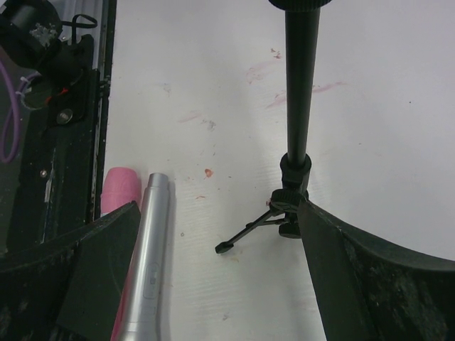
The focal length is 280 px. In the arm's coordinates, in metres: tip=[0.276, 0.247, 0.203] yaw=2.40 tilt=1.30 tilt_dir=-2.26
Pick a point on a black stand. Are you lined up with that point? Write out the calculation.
Black stand: pixel (302, 24)
Going straight down, the gripper lands at: (255, 256)
Gap right in the image ~ 0.046 m
Gap up in the image ~ 0.038 m
Image right, in the arm's axes = (cos(yaw), sin(yaw)) = (cos(2.40), sin(2.40)) = (-0.737, 0.675)
Image up, in the arm's axes = (-sin(yaw), cos(yaw)) = (-0.675, -0.737)
Move = gap right * image right + gap up * image up = 0.046 * (-0.737, 0.675) + 0.038 * (-0.675, -0.737) = (-0.060, 0.003) m
Goal = tip + move = (0.276, 0.247) + (-0.060, 0.003) = (0.216, 0.250) m
Distance to move = sqrt((-0.060)**2 + 0.003**2) = 0.060 m
Lined up (within 0.02 m)? 0.060 >= 0.02, so no
